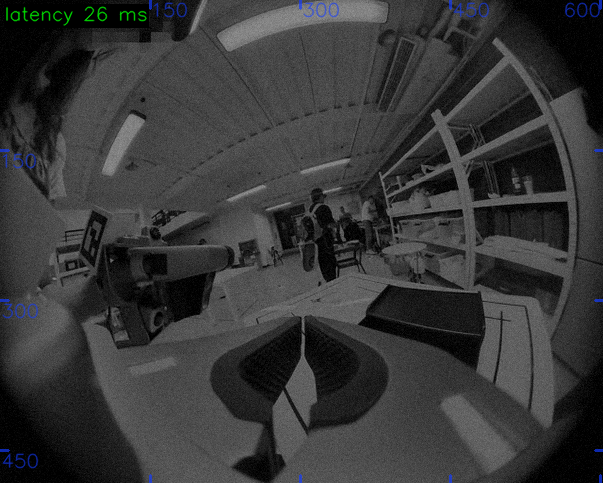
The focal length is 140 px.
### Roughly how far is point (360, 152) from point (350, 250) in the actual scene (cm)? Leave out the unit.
300

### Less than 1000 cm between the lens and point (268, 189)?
yes

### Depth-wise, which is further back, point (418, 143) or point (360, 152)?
point (360, 152)

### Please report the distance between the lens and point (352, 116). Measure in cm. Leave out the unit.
177

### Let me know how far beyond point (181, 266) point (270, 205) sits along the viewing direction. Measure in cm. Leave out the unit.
514

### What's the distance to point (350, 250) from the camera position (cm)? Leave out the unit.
234

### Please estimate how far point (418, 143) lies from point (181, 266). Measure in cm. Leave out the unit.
238

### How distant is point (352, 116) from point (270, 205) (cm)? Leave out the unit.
407

